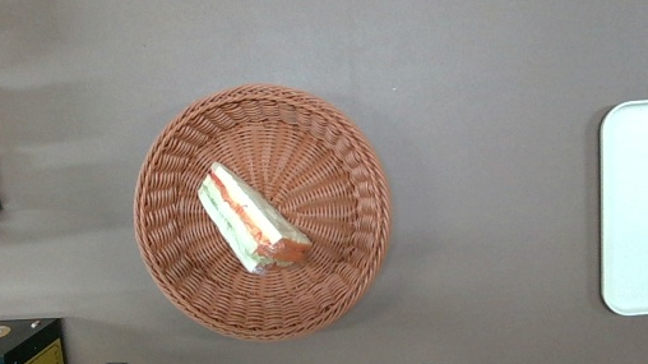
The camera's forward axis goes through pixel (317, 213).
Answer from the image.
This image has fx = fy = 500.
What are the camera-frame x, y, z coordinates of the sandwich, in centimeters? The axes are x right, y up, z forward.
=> (-6.8, -0.6, 51.4)
